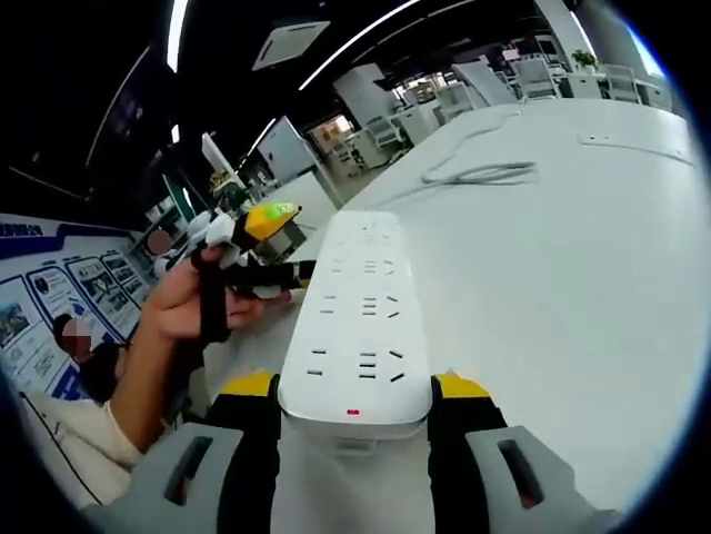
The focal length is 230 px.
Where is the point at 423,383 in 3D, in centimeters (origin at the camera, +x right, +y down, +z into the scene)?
(3.0, 4.9, 9.1)

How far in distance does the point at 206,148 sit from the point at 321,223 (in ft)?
7.927

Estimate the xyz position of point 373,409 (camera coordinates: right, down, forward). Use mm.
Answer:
(8, 56, 83)

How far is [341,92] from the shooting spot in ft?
15.448

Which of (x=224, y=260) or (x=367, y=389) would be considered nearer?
(x=367, y=389)

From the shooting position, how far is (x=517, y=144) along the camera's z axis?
0.302 metres

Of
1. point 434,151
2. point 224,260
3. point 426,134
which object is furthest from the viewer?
point 426,134

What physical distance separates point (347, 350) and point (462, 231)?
6.66 inches

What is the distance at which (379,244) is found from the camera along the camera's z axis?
200 mm

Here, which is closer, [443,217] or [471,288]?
[471,288]

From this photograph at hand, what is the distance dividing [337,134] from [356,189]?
8.951ft

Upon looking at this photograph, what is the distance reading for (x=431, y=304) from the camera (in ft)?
0.553

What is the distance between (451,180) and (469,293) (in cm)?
21.5

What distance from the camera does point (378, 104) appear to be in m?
5.016

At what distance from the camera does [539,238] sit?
0.149m

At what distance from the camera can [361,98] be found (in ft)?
15.983

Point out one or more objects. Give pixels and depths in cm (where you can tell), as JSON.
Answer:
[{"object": "white power strip", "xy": [361, 312], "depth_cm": 13.3}, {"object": "desk", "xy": [578, 289]}]

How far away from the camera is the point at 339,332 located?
0.120 meters
